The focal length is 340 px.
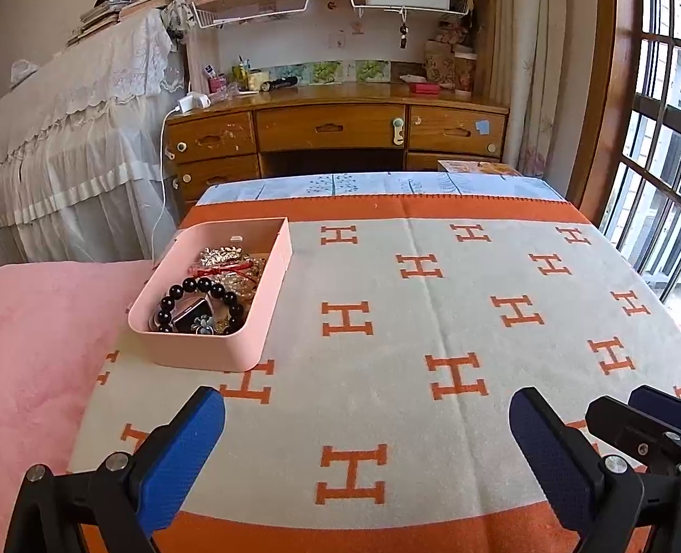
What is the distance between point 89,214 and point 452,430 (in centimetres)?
151.3

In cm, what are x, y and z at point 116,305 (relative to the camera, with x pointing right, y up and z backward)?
(-42.9, -4.9, -54.5)

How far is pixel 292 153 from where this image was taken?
1.19 meters

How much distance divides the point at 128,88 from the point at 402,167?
1.10 m

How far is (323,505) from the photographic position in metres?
0.18

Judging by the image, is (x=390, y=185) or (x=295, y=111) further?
(x=295, y=111)

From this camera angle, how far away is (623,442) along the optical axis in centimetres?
9.1

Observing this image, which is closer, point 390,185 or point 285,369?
point 285,369

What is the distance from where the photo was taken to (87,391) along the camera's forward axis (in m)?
0.40

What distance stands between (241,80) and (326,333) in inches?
56.06

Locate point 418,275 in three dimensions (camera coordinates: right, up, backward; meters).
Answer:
(0.085, 0.002, -0.363)

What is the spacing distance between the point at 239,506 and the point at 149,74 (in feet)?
4.57

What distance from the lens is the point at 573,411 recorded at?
0.703 ft

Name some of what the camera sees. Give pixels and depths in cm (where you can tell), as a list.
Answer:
- blanket (421, 307): 32.4 cm
- black bead bracelet (200, 296)
- pink cover (6, 362)

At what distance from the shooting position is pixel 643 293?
0.31 m

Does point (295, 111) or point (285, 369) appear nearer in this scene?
point (285, 369)

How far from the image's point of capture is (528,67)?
80.7cm

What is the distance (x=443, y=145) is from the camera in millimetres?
1032
